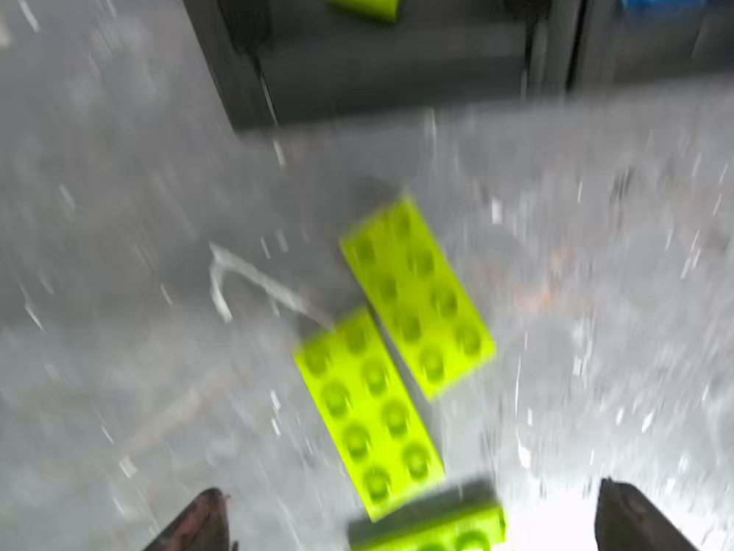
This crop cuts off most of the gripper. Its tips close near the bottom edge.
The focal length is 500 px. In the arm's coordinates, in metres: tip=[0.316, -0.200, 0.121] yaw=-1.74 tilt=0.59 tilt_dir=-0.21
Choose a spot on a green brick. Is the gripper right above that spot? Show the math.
Green brick: pixel (391, 459)
Spot straight below the gripper: (406, 423)
Gap right in the picture ≈ -0.005 m
Gap up in the picture ≈ -0.012 m
Picture right, in the arm's axes = (cos(yaw), sin(yaw)) = (cos(-1.74), sin(-1.74)) = (-0.168, -0.986)
Picture up, in the arm's axes = (-sin(yaw), cos(yaw)) = (0.986, -0.168)
Move = gap right × picture right + gap up × picture up = -0.005 × (-0.168, -0.986) + (-0.012) × (0.986, -0.168) = (-0.011, 0.007) m
New position = tip + move = (0.316, -0.200) + (-0.011, 0.007) = (0.305, -0.193) m
Distance to move = √((-0.011)² + 0.007²) = 0.013 m
Lined up (within 0.02 m)? 0.013 < 0.02, so yes
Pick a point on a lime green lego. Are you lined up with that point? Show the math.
Lime green lego: pixel (411, 284)
Spot straight below the gripper: (406, 423)
Gap right in the picture ≈ 0.002 m
Gap up in the picture ≈ 0.048 m
Picture right, in the arm's axes = (cos(yaw), sin(yaw)) = (cos(-1.74), sin(-1.74)) = (-0.168, -0.986)
Picture up, in the arm's axes = (-sin(yaw), cos(yaw)) = (0.986, -0.168)
Move = gap right × picture right + gap up × picture up = 0.002 × (-0.168, -0.986) + 0.048 × (0.986, -0.168) = (0.047, -0.010) m
New position = tip + move = (0.316, -0.200) + (0.047, -0.010) = (0.363, -0.210) m
Distance to move = √(0.047² + (-0.010)²) = 0.048 m
Lined up (within 0.02 m)? 0.048 ≥ 0.02, so no
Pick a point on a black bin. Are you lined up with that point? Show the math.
Black bin: pixel (302, 60)
Spot straight below the gripper: (406, 423)
Gap right in the picture ≈ -0.034 m
Gap up in the picture ≈ 0.116 m
Picture right, in the arm's axes = (cos(yaw), sin(yaw)) = (cos(-1.74), sin(-1.74)) = (-0.168, -0.986)
Picture up, in the arm's axes = (-sin(yaw), cos(yaw)) = (0.986, -0.168)
Move = gap right × picture right + gap up × picture up = -0.034 × (-0.168, -0.986) + 0.116 × (0.986, -0.168) = (0.120, 0.014) m
New position = tip + move = (0.316, -0.200) + (0.120, 0.014) = (0.436, -0.186) m
Distance to move = √(0.120² + 0.014²) = 0.121 m
Lined up (within 0.02 m)? 0.121 ≥ 0.02, so no
